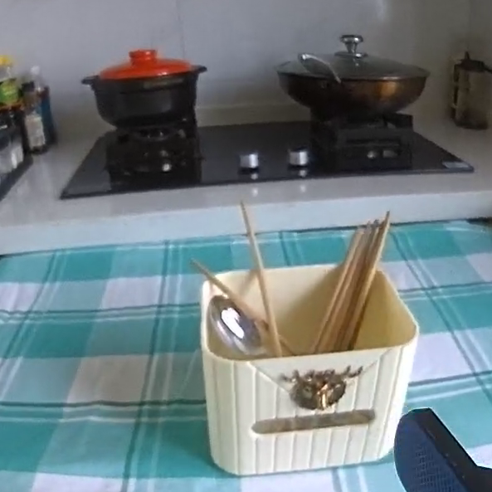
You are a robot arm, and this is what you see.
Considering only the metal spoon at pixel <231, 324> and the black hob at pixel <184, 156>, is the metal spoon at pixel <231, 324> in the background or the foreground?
the foreground
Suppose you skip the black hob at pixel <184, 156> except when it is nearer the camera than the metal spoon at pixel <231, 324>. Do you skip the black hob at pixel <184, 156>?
yes
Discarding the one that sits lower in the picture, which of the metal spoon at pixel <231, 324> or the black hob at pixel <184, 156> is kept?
the black hob
